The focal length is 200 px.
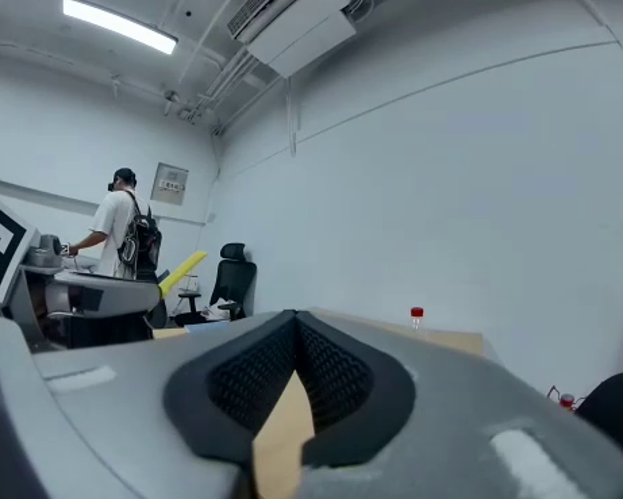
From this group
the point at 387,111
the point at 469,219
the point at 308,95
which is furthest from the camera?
the point at 308,95

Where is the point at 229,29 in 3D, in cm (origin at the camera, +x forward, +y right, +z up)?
(100.1, -65.7, 175.7)

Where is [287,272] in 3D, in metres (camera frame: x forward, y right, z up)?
(1.618, -0.190, -0.183)

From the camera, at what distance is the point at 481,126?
76.6cm

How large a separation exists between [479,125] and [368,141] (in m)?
0.665

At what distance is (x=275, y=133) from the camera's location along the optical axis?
6.104 feet

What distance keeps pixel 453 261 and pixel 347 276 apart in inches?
23.49

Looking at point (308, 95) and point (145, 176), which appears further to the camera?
point (145, 176)

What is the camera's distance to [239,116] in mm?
2295

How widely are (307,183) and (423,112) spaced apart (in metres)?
0.945

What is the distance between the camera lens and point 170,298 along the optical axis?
2350 millimetres

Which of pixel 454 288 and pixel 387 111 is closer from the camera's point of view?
pixel 454 288

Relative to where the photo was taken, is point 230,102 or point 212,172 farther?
point 212,172

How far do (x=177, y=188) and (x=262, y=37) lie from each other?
2.076 meters

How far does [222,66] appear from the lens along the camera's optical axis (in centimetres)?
155.0

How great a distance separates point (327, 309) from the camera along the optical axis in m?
1.353

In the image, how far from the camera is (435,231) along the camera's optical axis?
953 mm

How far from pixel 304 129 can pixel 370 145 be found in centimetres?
71.4

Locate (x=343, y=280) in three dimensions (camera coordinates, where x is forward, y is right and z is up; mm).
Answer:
(1288, 202, -196)

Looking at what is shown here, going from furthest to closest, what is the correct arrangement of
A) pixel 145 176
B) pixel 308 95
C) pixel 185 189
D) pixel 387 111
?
pixel 185 189
pixel 145 176
pixel 308 95
pixel 387 111

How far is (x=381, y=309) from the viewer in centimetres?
112.0

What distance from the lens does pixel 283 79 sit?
174.7cm

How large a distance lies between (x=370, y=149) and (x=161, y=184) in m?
2.506
